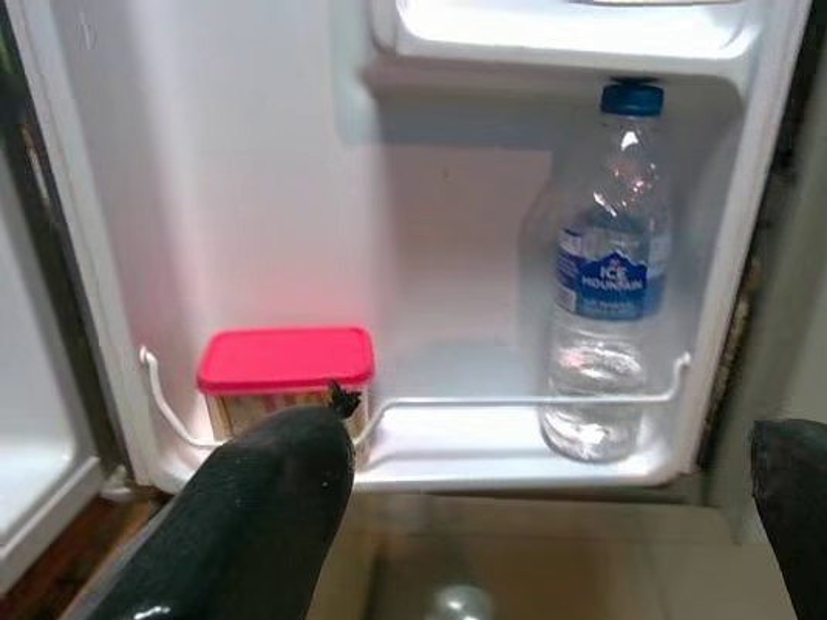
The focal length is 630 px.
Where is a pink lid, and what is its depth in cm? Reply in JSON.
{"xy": [286, 359], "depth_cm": 33.0}
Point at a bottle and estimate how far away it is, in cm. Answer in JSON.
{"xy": [612, 200], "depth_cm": 31.9}
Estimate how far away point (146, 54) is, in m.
0.281
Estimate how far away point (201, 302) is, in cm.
34.1
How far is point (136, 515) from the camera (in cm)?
38.9
